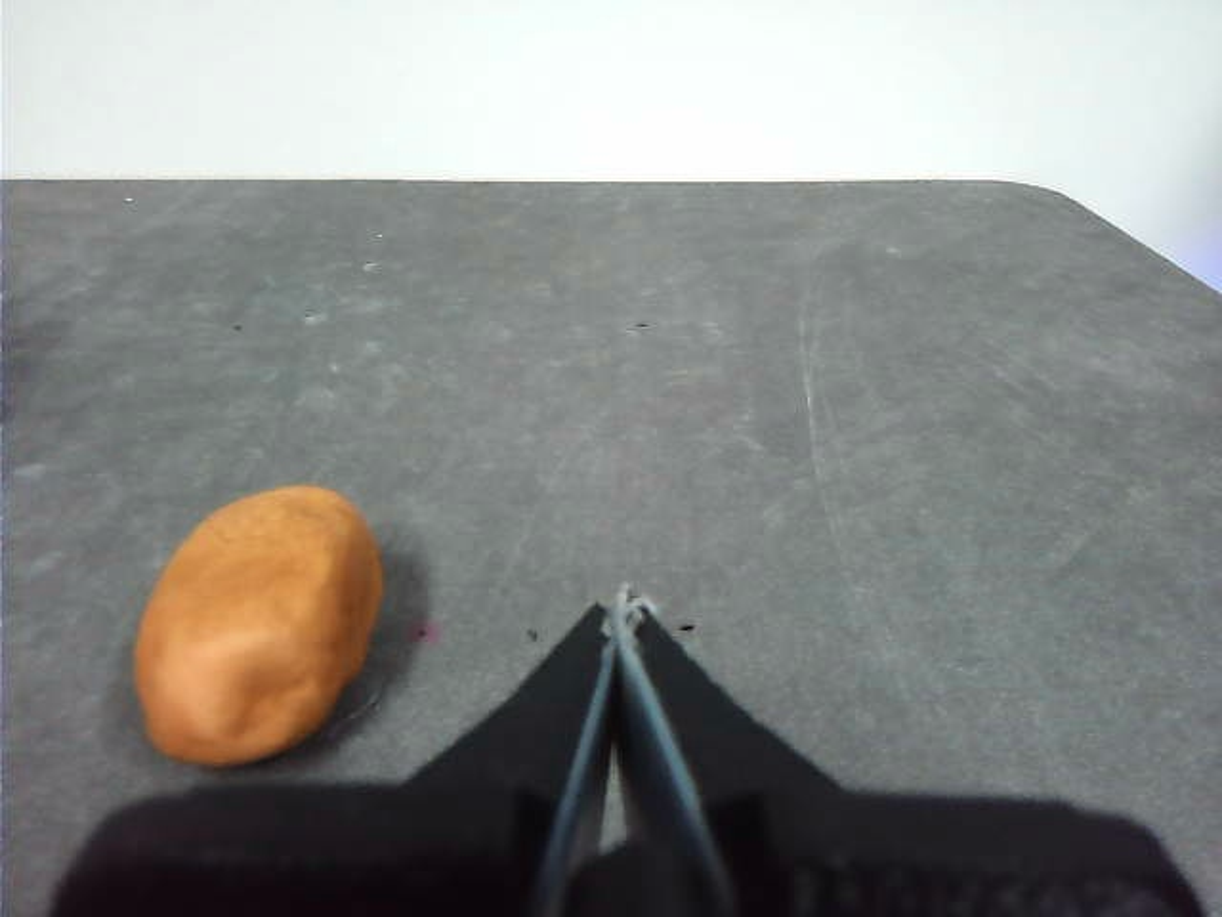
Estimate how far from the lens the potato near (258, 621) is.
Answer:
23cm
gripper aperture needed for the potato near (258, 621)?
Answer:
6cm
